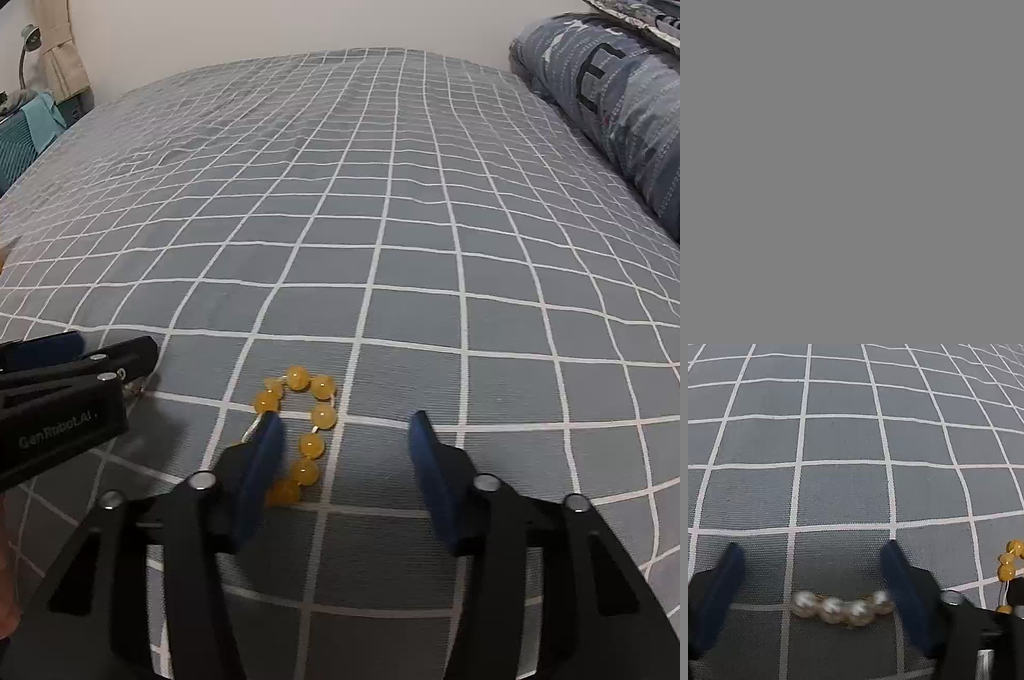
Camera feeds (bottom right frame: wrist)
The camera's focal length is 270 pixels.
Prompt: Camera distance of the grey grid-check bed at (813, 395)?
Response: approx. 16.4 cm

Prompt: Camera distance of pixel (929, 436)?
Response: approx. 16.7 cm

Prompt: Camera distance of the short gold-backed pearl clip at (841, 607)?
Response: approx. 10.7 cm

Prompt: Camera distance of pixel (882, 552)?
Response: approx. 11.6 cm

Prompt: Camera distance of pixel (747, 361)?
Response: approx. 17.1 cm

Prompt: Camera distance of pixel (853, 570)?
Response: approx. 11.7 cm

